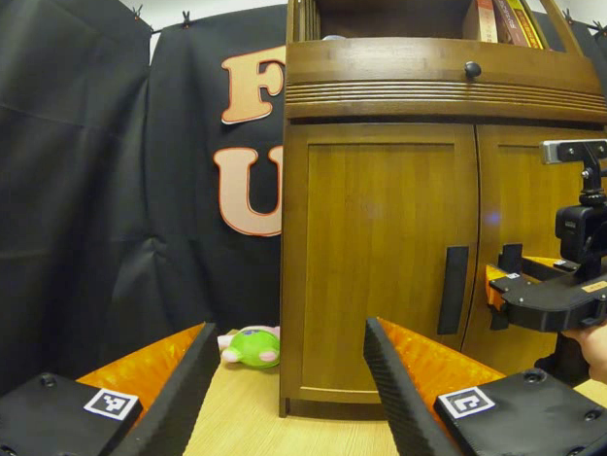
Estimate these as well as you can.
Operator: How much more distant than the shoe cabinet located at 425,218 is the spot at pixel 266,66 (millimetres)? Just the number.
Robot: 533
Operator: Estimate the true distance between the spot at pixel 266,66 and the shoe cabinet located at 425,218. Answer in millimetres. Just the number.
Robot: 883
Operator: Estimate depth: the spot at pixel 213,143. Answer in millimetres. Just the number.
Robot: 1014
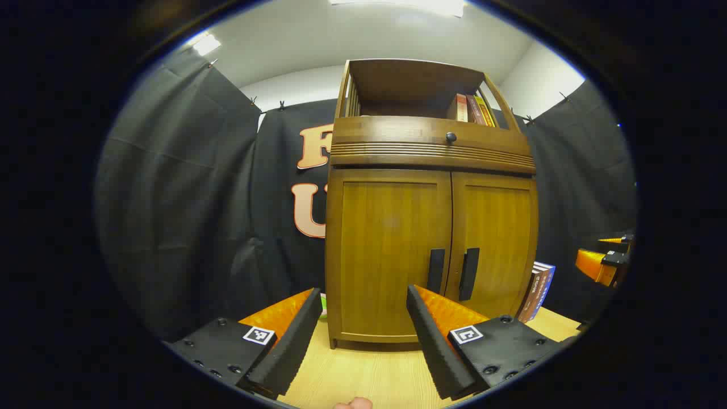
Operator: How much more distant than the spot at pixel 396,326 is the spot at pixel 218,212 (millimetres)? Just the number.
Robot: 323
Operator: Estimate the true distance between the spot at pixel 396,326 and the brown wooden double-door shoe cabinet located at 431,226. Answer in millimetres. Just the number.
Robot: 316
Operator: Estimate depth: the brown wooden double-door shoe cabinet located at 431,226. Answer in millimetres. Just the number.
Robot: 390
